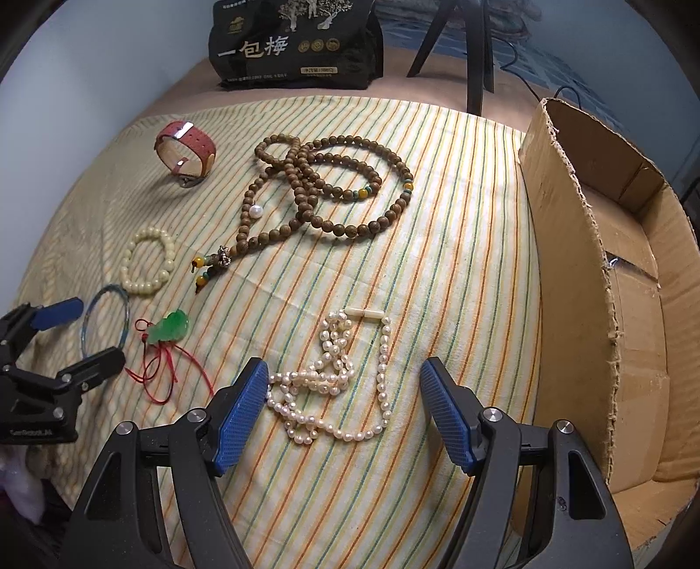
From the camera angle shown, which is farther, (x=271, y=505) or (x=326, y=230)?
(x=326, y=230)

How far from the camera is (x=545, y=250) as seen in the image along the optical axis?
0.376ft

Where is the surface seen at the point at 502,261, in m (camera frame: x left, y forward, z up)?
(-0.088, 0.131, 0.016)

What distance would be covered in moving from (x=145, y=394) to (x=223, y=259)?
9.4 centimetres

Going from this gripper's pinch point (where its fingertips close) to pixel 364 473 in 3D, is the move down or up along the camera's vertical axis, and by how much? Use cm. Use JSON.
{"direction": "down", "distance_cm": 4.2}

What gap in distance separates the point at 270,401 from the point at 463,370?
0.292 ft

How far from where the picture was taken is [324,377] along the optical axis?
0.360 ft

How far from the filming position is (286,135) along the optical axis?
19.7 cm

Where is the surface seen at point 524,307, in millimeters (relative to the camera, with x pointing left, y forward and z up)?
(-95, 119, -9)

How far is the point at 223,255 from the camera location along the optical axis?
14.2cm

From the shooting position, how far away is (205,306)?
5.33 inches

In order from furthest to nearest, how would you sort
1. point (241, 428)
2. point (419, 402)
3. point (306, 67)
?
1. point (306, 67)
2. point (419, 402)
3. point (241, 428)

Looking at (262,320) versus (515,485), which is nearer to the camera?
(515,485)

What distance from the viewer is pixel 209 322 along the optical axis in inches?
5.17

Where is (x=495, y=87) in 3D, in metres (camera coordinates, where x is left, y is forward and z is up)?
(-0.209, 0.249, 0.281)

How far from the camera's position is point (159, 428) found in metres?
0.065

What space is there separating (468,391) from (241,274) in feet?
0.408

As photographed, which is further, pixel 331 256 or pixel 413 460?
pixel 331 256

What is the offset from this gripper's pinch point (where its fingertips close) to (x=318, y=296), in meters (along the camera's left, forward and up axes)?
(0.014, 0.003, 0.034)

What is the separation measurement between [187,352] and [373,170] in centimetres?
15.9

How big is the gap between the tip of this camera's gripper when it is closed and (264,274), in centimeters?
6.4

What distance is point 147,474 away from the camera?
2.03 inches

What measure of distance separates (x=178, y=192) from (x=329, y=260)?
152mm

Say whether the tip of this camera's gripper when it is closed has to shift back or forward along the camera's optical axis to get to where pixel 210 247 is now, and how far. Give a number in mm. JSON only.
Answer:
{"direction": "forward", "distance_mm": 23}

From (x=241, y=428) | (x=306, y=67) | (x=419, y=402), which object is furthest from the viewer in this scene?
(x=306, y=67)

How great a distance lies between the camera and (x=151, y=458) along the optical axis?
0.182 feet

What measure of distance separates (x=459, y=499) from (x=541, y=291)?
0.379ft
